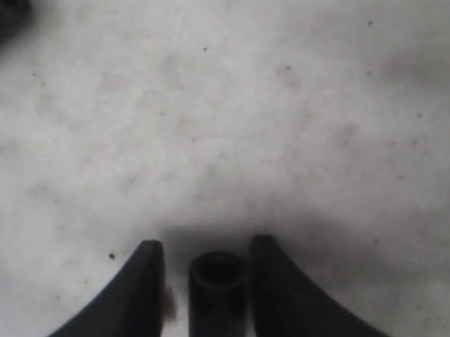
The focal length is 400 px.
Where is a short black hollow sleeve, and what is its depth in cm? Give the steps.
Pixel: (218, 306)
Endpoints: (189, 311), (246, 310)
Apparent size = sqrt((246 - 189)**2 + (311 - 310)**2) = 57 px
Actual size ~ 1.5 cm
Depth = focal length * actual size / apparent size = 400 * 1.5 / 57 = 10.5 cm
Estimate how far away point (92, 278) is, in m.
0.129
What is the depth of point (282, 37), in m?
0.088
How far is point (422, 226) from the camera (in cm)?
9.7
